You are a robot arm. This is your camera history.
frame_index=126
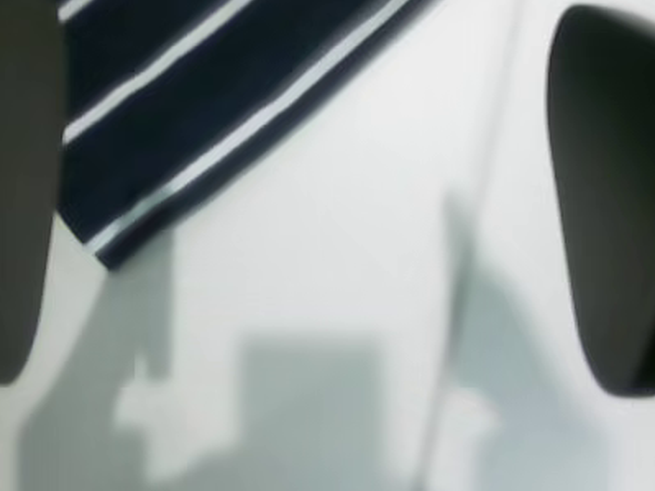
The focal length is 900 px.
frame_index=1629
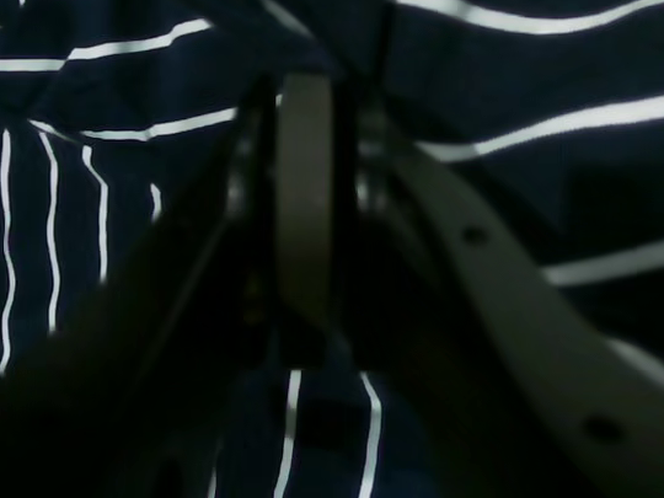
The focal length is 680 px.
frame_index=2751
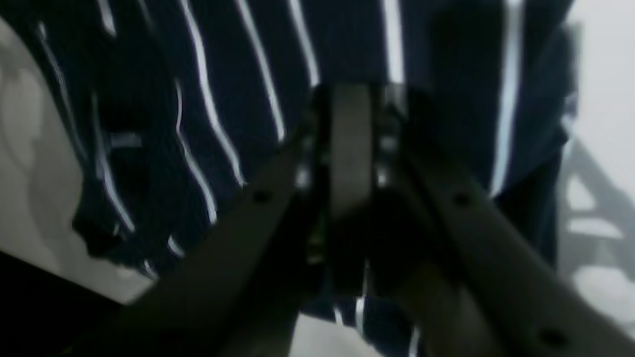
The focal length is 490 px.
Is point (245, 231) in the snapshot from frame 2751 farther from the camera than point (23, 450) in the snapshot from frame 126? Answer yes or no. No
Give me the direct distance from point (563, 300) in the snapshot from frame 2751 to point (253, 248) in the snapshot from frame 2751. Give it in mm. 43 mm
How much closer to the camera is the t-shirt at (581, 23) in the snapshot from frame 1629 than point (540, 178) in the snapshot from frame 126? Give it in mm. 76 mm
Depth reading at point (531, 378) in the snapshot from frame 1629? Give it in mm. 62 mm
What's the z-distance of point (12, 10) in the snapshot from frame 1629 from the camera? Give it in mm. 241 mm
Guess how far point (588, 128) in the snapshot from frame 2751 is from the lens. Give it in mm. 164 mm
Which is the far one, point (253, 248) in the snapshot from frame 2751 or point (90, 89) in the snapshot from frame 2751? Point (90, 89) in the snapshot from frame 2751
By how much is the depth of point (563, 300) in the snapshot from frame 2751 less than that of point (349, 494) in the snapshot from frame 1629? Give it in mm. 162 mm
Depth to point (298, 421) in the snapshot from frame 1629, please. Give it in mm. 226 mm
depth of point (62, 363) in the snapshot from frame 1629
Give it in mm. 64 mm
